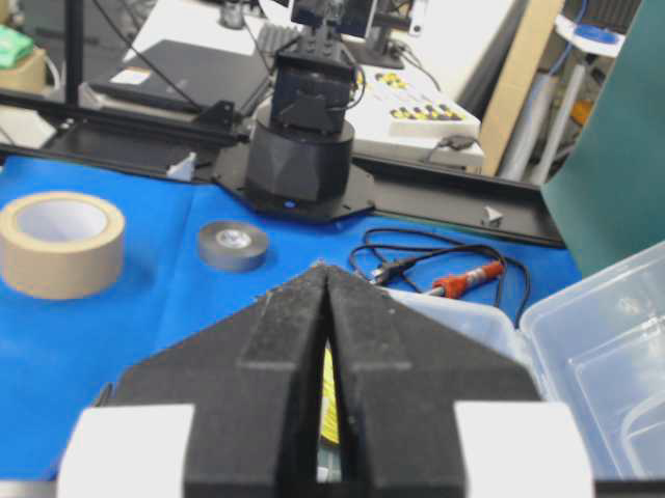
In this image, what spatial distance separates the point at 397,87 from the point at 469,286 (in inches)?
31.16

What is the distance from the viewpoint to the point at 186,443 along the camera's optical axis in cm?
7.8

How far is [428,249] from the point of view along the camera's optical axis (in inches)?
30.03

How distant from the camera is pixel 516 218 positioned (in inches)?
35.03

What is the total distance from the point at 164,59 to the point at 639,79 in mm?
785

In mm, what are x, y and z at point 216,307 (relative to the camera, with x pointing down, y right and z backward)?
(44, -101, -610)

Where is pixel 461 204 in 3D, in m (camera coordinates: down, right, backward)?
(-0.071, 0.177, -0.895)

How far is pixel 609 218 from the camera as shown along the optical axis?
29.86 inches

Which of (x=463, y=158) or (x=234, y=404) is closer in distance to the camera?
(x=234, y=404)

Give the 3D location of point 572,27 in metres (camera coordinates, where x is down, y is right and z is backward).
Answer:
(-0.922, 0.970, -2.685)

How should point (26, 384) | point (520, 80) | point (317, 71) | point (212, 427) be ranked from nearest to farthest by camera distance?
point (212, 427), point (26, 384), point (317, 71), point (520, 80)

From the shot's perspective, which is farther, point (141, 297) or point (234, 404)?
point (141, 297)

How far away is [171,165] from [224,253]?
0.23m

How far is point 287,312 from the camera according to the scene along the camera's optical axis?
0.11m

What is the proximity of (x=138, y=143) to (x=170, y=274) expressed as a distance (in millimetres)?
303

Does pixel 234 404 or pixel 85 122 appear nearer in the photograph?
pixel 234 404

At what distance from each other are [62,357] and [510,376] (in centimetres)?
49.1

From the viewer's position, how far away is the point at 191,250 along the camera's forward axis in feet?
2.23

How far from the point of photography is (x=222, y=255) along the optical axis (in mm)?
653

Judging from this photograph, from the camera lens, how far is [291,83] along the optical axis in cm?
71.9

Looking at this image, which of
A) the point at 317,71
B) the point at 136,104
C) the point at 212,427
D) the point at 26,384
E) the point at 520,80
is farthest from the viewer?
the point at 520,80

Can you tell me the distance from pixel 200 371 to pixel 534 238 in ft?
2.64

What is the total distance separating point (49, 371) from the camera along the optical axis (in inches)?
19.91
